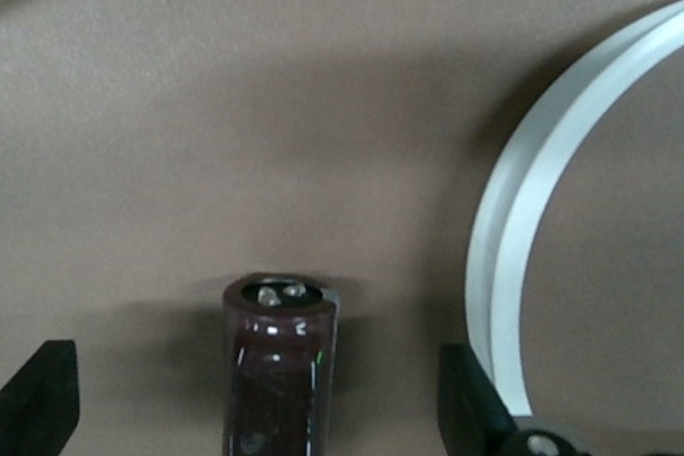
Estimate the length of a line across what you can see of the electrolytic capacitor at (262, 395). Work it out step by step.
True size ≈ 2.6 cm
Edges: (225, 394), (328, 397)
Apparent size = √((328 − 225)² + (397 − 394)²) = 103 px
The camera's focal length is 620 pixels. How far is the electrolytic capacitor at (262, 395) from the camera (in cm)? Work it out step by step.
Distance = focal length × true size ÷ apparent size = 620 × 2.6 ÷ 103 = 15.7 cm
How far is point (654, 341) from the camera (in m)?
0.172
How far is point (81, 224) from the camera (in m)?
0.173
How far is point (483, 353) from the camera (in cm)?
15.7
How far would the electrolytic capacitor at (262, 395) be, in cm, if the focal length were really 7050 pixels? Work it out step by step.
Distance = focal length × true size ÷ apparent size = 7050 × 2.6 ÷ 103 = 178.0 cm
